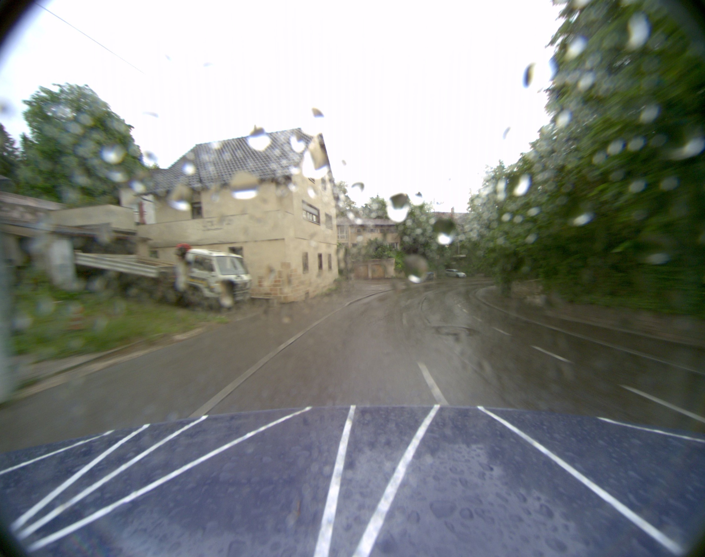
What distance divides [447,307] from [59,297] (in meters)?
16.1

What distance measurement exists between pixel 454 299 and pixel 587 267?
28.6ft

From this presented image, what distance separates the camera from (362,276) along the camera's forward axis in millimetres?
40346

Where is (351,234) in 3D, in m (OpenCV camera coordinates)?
(-0.42, -8.49, 44.50)

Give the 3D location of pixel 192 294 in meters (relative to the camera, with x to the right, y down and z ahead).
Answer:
(-5.94, 0.50, 9.09)

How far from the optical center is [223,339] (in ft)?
21.2

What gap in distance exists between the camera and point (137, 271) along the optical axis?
360 inches

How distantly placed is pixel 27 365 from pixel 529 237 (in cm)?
1240

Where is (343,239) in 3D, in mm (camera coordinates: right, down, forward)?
(-1765, -7255, 43296)

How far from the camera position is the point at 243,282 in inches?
395

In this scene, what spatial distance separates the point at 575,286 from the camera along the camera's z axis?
26.3 ft

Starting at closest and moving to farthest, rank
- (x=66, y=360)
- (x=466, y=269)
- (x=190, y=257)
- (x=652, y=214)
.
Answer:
(x=66, y=360)
(x=652, y=214)
(x=190, y=257)
(x=466, y=269)

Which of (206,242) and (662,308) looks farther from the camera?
(206,242)

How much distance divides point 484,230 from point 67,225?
2474 centimetres

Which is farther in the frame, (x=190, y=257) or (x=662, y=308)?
(x=190, y=257)

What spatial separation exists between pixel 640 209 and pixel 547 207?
10.8ft

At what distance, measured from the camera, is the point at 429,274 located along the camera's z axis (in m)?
36.3

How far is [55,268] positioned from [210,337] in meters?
7.99

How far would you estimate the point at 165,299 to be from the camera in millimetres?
9854

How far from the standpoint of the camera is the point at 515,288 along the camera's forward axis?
49.3ft

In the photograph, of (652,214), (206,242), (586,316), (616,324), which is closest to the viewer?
(652,214)

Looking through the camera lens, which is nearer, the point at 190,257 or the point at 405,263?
the point at 190,257

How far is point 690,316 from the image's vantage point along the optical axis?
16.5ft
